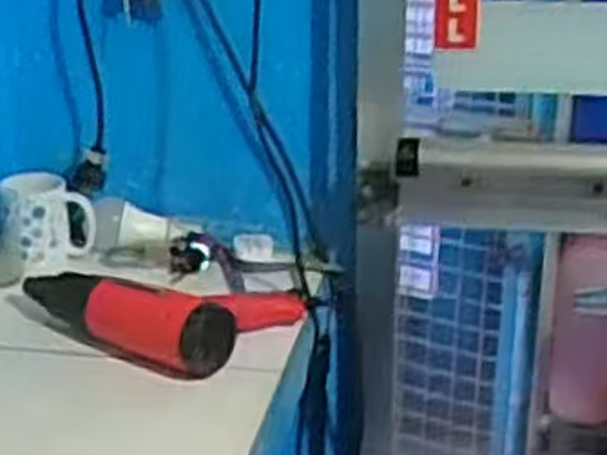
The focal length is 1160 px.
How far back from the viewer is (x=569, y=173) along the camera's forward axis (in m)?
1.280

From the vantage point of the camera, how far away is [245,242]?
141.4cm

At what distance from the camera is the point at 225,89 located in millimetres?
1364

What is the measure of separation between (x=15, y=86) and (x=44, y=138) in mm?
72

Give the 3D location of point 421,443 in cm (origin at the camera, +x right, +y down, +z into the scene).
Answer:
(23.1, 42.3, 227.1)

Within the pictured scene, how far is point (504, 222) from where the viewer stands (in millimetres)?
1340

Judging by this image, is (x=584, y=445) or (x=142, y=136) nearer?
(x=142, y=136)

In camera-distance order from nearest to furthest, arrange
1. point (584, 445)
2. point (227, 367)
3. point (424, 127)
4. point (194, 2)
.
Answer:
point (227, 367) → point (194, 2) → point (424, 127) → point (584, 445)

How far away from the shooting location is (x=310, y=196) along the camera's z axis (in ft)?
4.758

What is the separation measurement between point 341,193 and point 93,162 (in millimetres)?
309

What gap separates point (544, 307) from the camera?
7.571 ft

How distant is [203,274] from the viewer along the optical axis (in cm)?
137.0

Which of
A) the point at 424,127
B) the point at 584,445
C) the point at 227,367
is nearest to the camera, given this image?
the point at 227,367

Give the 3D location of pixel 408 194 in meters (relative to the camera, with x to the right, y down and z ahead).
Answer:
(0.116, -0.036, 1.289)

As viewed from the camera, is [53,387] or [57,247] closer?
[53,387]

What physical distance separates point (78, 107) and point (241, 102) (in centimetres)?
19.0

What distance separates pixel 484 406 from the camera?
7.387 ft

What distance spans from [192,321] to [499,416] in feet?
4.147

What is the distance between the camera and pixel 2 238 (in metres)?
1.352

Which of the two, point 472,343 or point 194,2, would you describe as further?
point 472,343

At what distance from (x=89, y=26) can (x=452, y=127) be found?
2.950 ft

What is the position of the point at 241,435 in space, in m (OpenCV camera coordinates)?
(-0.063, 0.212, 1.175)

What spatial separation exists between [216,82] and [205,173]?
11.8 centimetres
